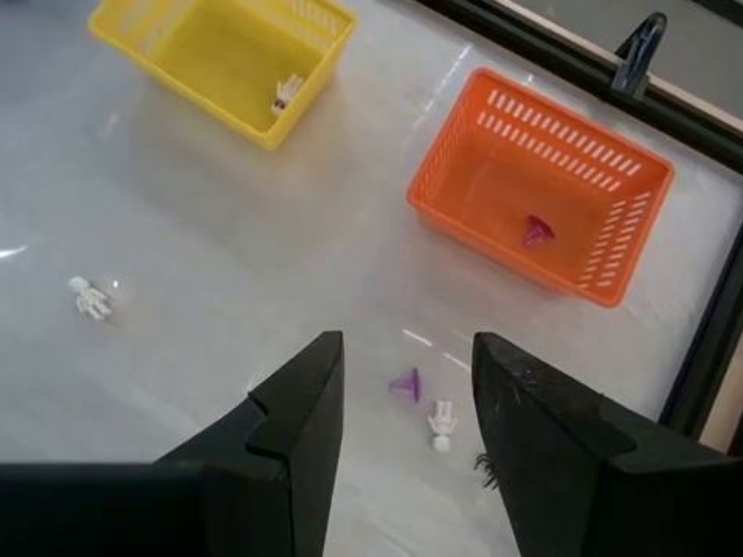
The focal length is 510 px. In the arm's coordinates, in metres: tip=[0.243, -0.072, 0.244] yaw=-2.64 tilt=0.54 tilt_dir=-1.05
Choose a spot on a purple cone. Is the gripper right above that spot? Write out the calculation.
Purple cone: pixel (410, 380)
Going straight down, the gripper lands at: (390, 365)
Error right in the picture ≈ 0.013 m
Error up in the picture ≈ -0.011 m
Picture right, in the arm's axes = (cos(yaw), sin(yaw)) = (cos(-2.64), sin(-2.64)) = (-0.877, -0.481)
Picture up, in the arm's axes = (-sin(yaw), cos(yaw)) = (0.481, -0.877)
Move = error right × picture right + error up × picture up = 0.013 × (-0.877, -0.481) + (-0.011) × (0.481, -0.877) = (-0.017, 0.003) m
Goal = tip + move = (0.243, -0.072) + (-0.017, 0.003) = (0.226, -0.069) m
Distance to move = √((-0.017)² + 0.003²) = 0.017 m
Lined up (within 0.02 m)? 0.017 < 0.02, so yes
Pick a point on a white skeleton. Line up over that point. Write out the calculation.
White skeleton: pixel (441, 421)
Going straight down, the gripper lands at: (390, 365)
Error right in the picture ≈ 0.035 m
Error up in the picture ≈ -0.038 m
Picture right, in the arm's axes = (cos(yaw), sin(yaw)) = (cos(-2.64), sin(-2.64)) = (-0.877, -0.481)
Picture up, in the arm's axes = (-sin(yaw), cos(yaw)) = (0.481, -0.877)
Move = error right × picture right + error up × picture up = 0.035 × (-0.877, -0.481) + (-0.038) × (0.481, -0.877) = (-0.049, 0.016) m
Goal = tip + move = (0.243, -0.072) + (-0.049, 0.016) = (0.194, -0.056) m
Distance to move = √((-0.049)² + 0.016²) = 0.052 m
Lined up already (within 0.02 m)? 0.052 ≥ 0.02, so no
